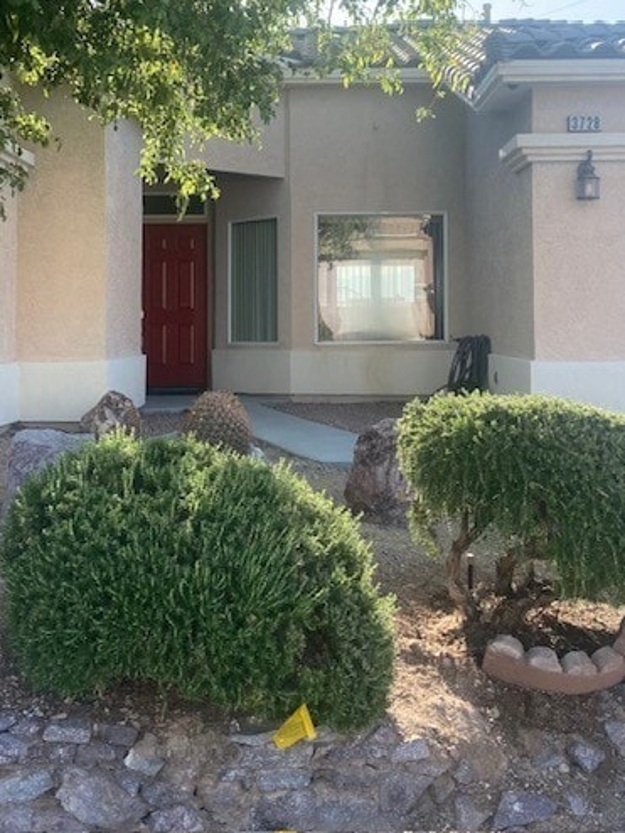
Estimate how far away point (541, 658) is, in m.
3.740
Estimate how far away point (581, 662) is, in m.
3.729
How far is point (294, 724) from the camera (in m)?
3.119
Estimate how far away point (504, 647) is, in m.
3.807
